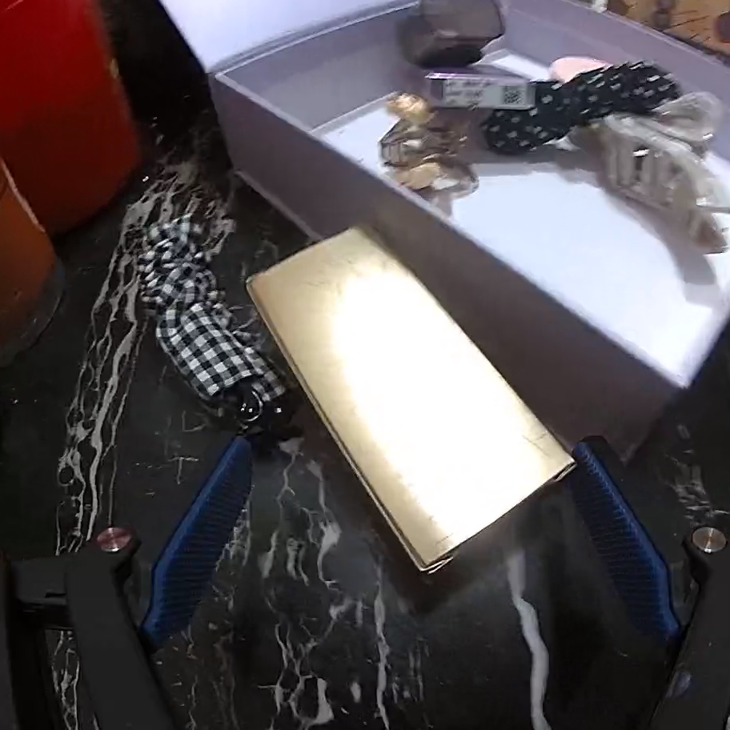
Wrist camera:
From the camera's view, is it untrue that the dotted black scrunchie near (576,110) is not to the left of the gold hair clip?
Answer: no
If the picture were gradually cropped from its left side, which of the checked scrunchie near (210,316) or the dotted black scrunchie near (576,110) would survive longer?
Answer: the dotted black scrunchie
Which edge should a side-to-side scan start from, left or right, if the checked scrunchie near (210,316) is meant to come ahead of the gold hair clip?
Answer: left
